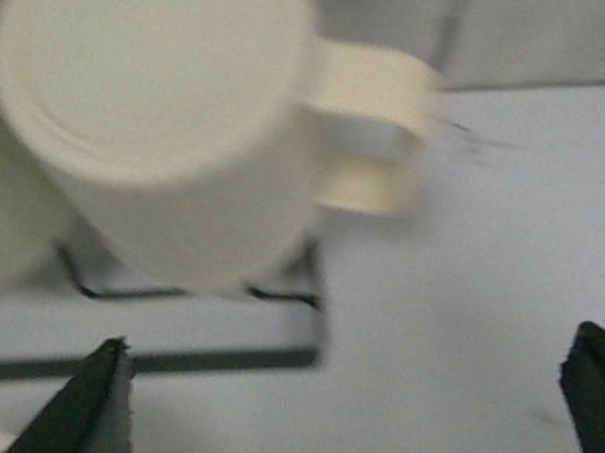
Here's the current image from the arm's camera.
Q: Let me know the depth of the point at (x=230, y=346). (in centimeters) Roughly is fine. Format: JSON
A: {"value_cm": 32}
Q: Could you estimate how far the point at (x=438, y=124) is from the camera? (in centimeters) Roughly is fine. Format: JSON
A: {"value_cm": 41}
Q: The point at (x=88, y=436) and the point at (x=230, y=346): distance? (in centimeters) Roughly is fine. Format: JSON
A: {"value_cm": 24}
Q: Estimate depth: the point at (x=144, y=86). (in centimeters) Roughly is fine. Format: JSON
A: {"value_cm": 18}
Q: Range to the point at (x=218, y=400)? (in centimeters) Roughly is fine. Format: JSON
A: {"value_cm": 31}
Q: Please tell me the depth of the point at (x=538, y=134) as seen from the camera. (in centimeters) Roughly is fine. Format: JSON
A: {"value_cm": 41}
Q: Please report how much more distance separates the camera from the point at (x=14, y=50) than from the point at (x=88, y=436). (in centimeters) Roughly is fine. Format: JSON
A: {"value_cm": 10}
